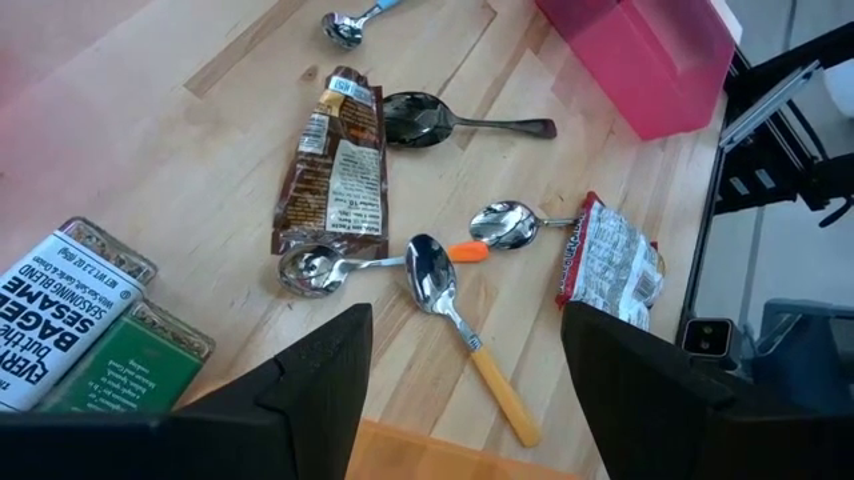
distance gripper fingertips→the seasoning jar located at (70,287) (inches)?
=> 7.0 in
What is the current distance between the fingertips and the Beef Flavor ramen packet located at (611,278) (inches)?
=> 12.5 in
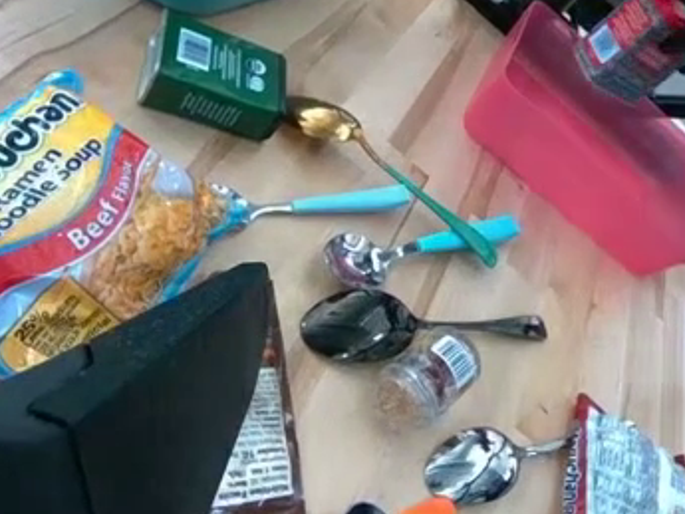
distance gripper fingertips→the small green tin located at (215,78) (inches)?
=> 12.6 in
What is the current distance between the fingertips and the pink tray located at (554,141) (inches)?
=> 17.6 in
